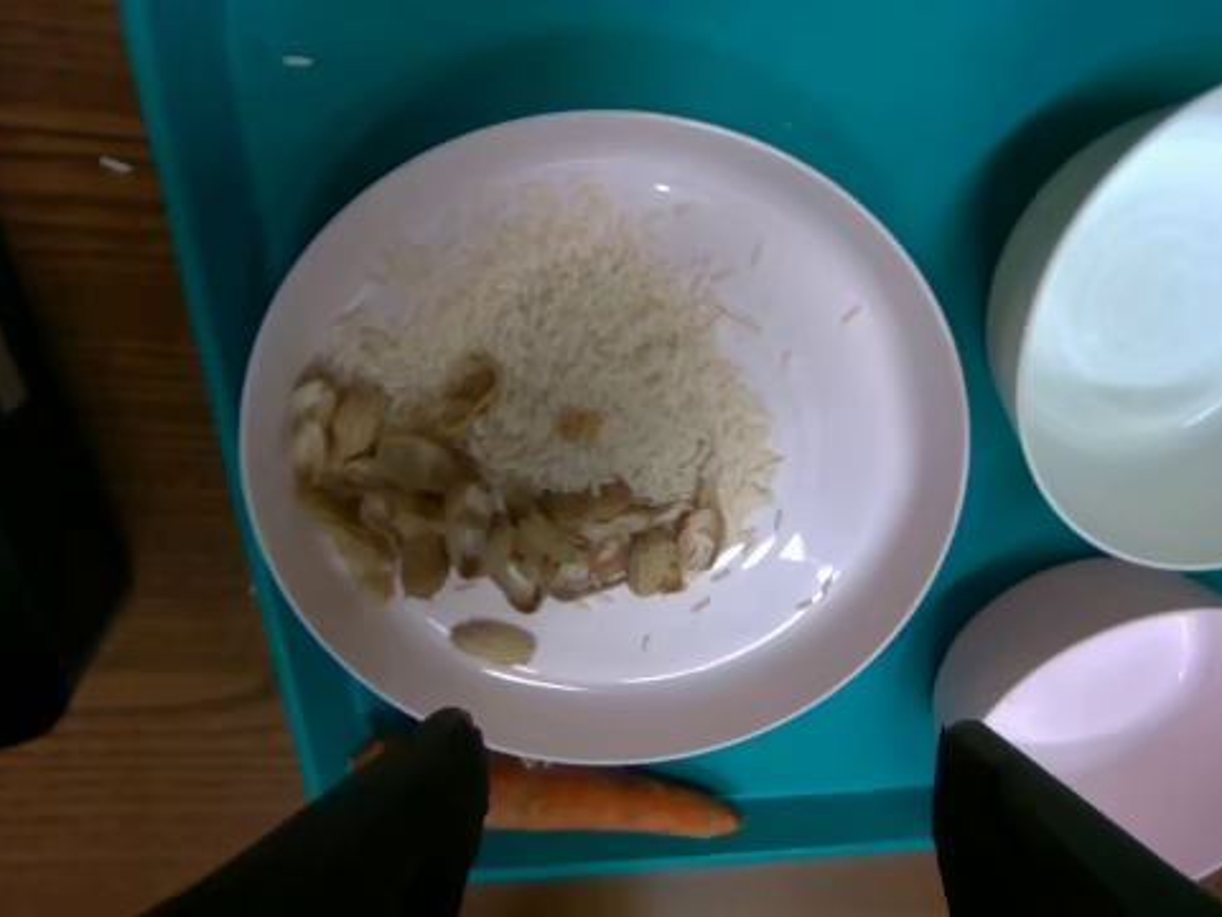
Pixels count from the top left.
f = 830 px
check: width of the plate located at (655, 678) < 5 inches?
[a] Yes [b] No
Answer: b
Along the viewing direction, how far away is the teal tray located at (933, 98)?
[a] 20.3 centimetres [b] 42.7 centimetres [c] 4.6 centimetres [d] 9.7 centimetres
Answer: a
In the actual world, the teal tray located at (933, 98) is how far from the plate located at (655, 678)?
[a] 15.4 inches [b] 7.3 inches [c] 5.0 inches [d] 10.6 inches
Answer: b
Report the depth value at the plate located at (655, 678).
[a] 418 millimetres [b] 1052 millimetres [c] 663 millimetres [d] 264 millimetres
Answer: d
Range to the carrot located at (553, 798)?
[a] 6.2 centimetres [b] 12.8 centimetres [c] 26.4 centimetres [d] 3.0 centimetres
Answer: c
